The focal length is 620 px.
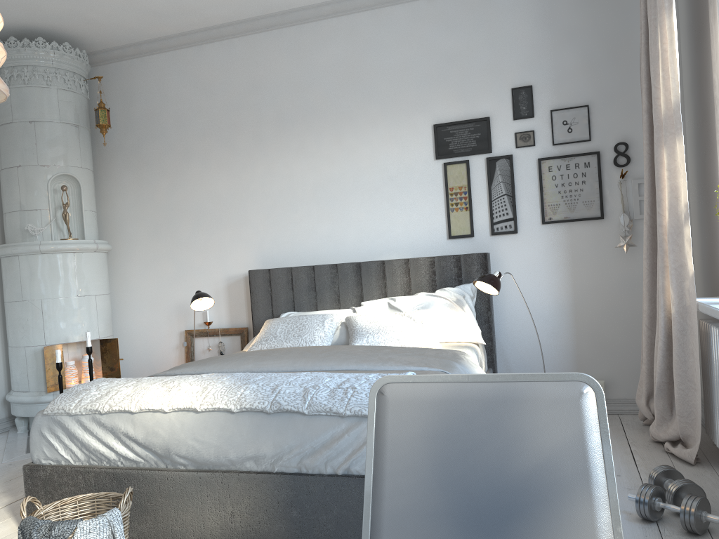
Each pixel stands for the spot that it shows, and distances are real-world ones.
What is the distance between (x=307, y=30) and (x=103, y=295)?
2411mm

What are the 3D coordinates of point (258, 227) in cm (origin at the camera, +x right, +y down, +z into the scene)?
(-74, -39, 455)

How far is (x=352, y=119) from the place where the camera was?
4.30 metres

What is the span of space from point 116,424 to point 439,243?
2.45 meters

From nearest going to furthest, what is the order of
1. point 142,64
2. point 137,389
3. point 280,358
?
point 137,389, point 280,358, point 142,64

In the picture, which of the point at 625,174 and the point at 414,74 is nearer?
the point at 625,174

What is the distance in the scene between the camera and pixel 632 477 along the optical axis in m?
2.75

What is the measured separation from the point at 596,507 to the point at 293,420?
1.27 m

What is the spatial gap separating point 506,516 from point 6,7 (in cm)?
438

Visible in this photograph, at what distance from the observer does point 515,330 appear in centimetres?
402

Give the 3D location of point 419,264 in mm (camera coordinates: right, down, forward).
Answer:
(388, -108, 4027)

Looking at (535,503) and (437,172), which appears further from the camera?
(437,172)

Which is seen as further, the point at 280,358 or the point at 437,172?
the point at 437,172

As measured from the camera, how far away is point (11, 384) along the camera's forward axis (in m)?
4.42

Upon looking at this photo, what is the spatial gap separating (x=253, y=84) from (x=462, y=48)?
4.98 feet

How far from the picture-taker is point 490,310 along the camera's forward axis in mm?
3904

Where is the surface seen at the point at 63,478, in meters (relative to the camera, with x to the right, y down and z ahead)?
(-1.15, 0.77, 2.42)

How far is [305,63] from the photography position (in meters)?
4.38

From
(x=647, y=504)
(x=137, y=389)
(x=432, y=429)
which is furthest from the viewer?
(x=137, y=389)

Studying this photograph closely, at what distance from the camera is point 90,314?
4.43m

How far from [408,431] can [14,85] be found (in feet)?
14.1

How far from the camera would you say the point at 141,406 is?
7.63 feet

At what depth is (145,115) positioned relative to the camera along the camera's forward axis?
4.81 metres
